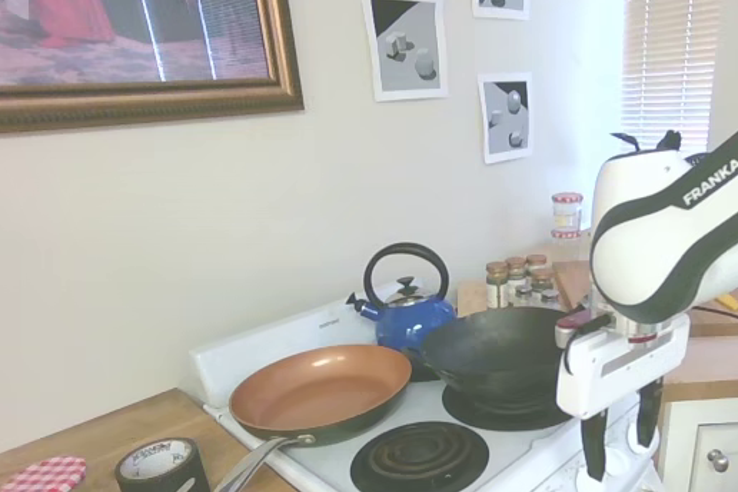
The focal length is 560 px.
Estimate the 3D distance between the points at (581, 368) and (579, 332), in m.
0.035
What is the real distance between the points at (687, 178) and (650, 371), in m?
0.281
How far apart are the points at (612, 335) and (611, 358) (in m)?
0.024
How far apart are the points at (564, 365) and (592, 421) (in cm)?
8.2
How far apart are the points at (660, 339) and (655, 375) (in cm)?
4.2
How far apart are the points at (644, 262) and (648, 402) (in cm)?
29.0
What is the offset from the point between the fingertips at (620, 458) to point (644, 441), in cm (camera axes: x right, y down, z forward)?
3.5, -1.7, 1.7
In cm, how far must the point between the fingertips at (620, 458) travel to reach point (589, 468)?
4.8
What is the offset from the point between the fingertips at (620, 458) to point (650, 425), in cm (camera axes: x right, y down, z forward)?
3.7, -3.8, 0.4
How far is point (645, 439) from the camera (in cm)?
68.0
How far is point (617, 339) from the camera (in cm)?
57.2
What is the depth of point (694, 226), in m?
0.398
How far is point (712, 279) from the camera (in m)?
0.436
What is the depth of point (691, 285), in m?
0.416
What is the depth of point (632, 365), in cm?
60.1
